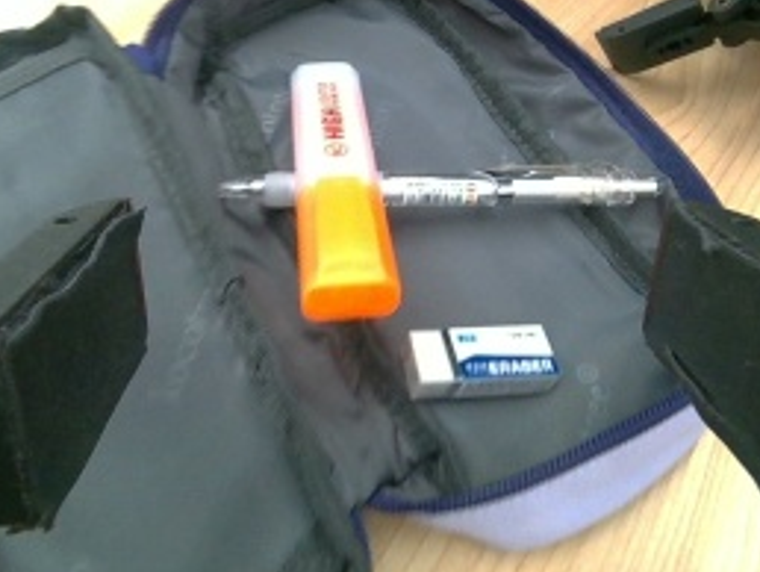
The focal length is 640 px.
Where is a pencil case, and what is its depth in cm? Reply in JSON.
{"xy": [272, 434], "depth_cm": 15.8}
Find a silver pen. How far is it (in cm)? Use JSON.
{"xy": [570, 184], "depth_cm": 21.5}
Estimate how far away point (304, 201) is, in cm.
18.0
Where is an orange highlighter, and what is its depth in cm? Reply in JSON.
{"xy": [349, 275], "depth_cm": 15.4}
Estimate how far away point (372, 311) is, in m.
0.159
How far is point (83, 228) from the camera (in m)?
0.091
